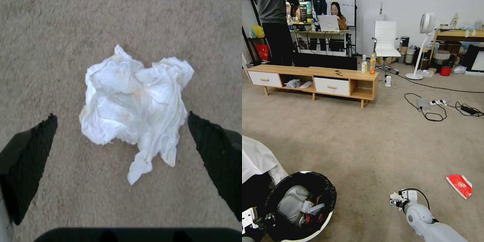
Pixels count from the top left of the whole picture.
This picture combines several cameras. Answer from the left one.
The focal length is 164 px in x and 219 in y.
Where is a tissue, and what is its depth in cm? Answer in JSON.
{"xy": [134, 107], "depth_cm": 15.8}
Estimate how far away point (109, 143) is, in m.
0.174
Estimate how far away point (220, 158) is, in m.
0.092
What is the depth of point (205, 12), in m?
0.199
